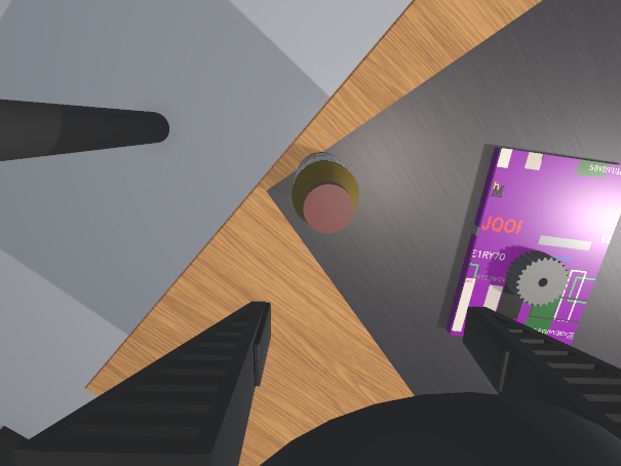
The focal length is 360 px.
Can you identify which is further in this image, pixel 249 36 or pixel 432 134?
pixel 249 36

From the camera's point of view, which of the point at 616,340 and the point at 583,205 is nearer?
the point at 583,205

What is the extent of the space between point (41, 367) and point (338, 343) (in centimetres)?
143.7

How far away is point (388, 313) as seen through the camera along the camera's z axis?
38.9 cm

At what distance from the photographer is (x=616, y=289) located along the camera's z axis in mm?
382

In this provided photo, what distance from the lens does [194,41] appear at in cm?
104.0

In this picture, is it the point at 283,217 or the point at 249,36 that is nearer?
the point at 283,217

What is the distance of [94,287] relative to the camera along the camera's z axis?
1.257m

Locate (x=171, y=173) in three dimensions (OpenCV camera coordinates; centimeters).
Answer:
(-43.5, -18.5, 114.7)

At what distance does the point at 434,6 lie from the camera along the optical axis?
306 millimetres

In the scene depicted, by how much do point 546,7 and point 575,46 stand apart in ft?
0.142

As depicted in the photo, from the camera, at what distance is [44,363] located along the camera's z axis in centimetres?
134.2

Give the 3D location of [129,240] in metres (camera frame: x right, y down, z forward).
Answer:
(-0.596, 0.026, 1.209)

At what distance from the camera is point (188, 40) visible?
1.040 meters

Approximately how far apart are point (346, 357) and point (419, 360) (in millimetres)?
82

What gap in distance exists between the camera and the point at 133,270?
1.239 metres

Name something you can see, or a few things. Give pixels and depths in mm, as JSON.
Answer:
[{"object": "bottle", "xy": [326, 195], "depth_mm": 214}, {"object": "book", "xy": [547, 222], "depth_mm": 348}, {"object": "gear", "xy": [537, 277], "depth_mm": 342}]

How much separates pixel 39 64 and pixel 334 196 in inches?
49.03
